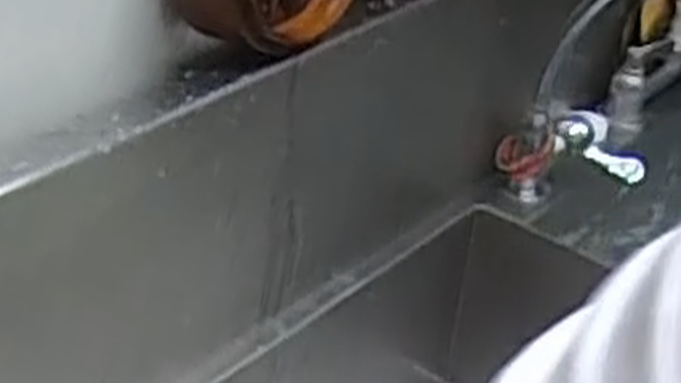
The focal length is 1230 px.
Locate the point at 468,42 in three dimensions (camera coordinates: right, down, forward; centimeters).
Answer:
(10.4, -12.1, 99.8)

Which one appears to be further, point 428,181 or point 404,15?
point 428,181

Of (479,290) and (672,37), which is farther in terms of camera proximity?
(672,37)

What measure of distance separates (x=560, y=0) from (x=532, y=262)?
0.785 feet

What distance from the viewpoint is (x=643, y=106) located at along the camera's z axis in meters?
1.244

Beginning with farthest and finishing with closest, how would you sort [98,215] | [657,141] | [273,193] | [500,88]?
[657,141]
[500,88]
[273,193]
[98,215]

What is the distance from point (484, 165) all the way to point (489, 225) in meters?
0.090

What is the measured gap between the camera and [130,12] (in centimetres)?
78.2

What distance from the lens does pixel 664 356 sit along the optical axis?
21.0 cm

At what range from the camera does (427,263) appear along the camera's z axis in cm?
109.5

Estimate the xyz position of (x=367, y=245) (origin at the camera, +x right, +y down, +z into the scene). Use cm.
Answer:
(2.4, 4.8, 110.2)

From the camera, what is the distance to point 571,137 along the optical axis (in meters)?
1.097

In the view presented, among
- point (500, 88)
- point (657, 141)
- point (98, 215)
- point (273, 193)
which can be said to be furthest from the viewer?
point (657, 141)

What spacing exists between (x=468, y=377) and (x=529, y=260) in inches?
6.16

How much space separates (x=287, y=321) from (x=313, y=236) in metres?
0.161

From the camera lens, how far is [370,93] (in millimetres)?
975

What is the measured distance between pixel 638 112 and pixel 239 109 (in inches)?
23.20

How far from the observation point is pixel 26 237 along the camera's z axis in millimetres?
754

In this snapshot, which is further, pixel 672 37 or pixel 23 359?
pixel 672 37

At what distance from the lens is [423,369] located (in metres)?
1.182

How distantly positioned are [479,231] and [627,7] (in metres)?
0.353

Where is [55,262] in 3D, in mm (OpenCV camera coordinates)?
(-181, 45, 773)

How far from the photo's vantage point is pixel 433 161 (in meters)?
1.077
